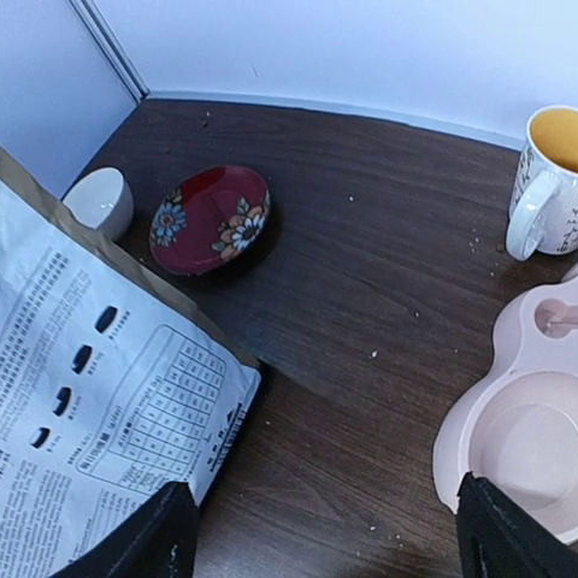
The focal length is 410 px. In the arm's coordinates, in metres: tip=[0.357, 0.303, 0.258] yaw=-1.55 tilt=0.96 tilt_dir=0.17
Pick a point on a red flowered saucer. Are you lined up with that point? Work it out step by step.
Red flowered saucer: at (207, 222)
Where the gripper would land if lowered straight down: (391, 502)
Gap right in the image ~ -0.186 m
Gap up in the image ~ 0.305 m
Image right, in the arm's axes = (cos(yaw), sin(yaw)) = (cos(-1.55), sin(-1.55)) = (0.021, -1.000)
Image up, in the arm's axes = (-sin(yaw), cos(yaw)) = (1.000, 0.021)
Move = gap right * image right + gap up * image up = -0.186 * (0.021, -1.000) + 0.305 * (1.000, 0.021) = (0.301, 0.192) m
Target = tip + move = (0.357, 0.303) + (0.301, 0.192) = (0.658, 0.495) m
Length of the move = sqrt(0.301**2 + 0.192**2) = 0.357 m
Lined up (within 0.02 m)? 0.357 >= 0.02, so no
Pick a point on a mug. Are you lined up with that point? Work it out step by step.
Mug: at (571, 159)
Where the gripper would land if lowered straight down: (391, 502)
Gap right in the image ~ 0.205 m
Gap up in the image ~ 0.262 m
Image right, in the arm's axes = (cos(yaw), sin(yaw)) = (cos(-1.55), sin(-1.55)) = (0.021, -1.000)
Image up, in the arm's axes = (-sin(yaw), cos(yaw)) = (1.000, 0.021)
Move = gap right * image right + gap up * image up = 0.205 * (0.021, -1.000) + 0.262 * (1.000, 0.021) = (0.266, -0.199) m
Target = tip + move = (0.357, 0.303) + (0.266, -0.199) = (0.623, 0.104) m
Length of the move = sqrt(0.266**2 + (-0.199)**2) = 0.332 m
Lined up (within 0.02 m)? 0.332 >= 0.02, so no
